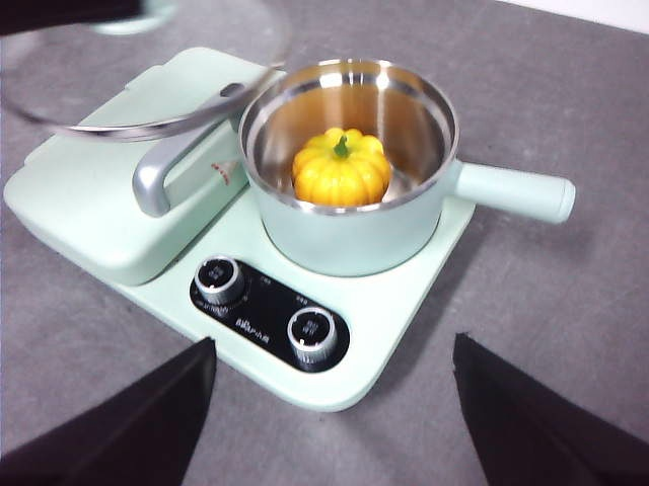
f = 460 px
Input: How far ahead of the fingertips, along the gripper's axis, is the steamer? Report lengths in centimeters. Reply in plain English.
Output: Estimated 18.4 cm.
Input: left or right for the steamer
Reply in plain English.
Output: Going by the photo, right.
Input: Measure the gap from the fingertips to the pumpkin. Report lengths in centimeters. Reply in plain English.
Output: 24.6 cm away.
